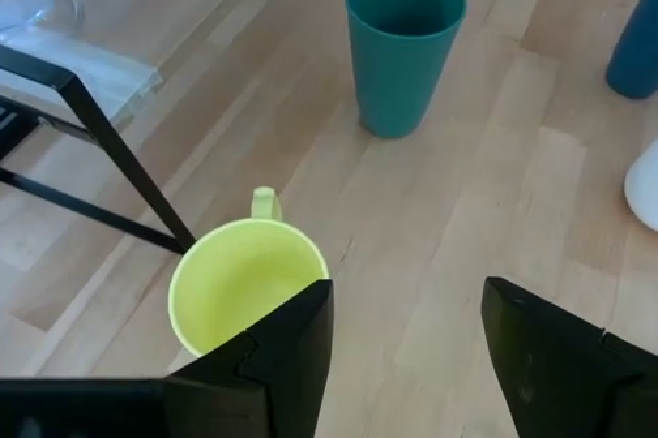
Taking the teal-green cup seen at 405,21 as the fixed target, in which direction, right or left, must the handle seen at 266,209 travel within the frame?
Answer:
right
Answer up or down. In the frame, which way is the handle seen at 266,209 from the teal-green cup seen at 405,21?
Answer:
down
